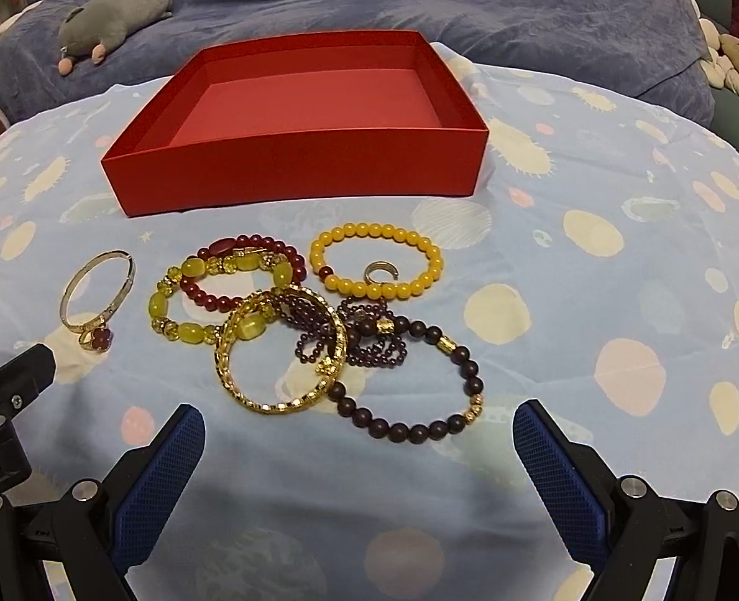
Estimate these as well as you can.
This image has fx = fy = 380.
i need the depth for the empty red box at (296, 164)
210 mm
Identify whichever of the surface at (188, 26) and the surface at (371, 320) lies farther from the camera.
the surface at (188, 26)
Which of the surface at (175, 162) and the surface at (295, 377) is at the greater distance from the camera?
the surface at (175, 162)
Estimate how far from the lens the surface at (214, 396) is.
159 mm
